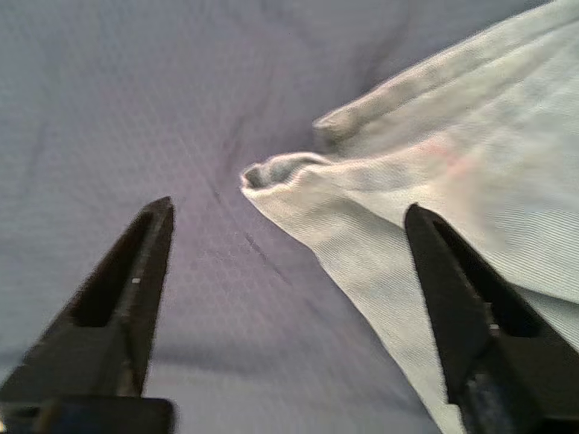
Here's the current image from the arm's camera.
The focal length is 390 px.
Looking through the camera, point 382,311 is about 23 centimetres away.
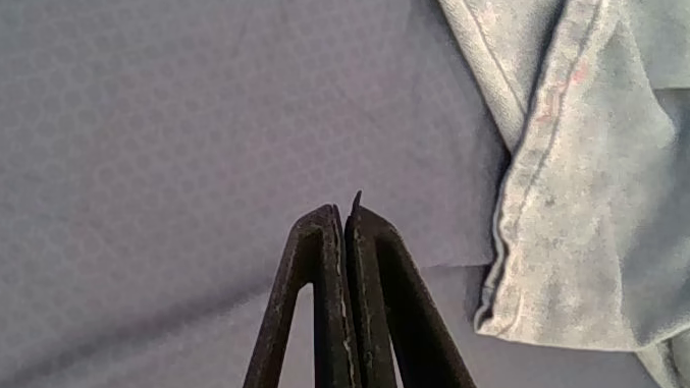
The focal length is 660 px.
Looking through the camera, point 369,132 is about 31 centimetres away.
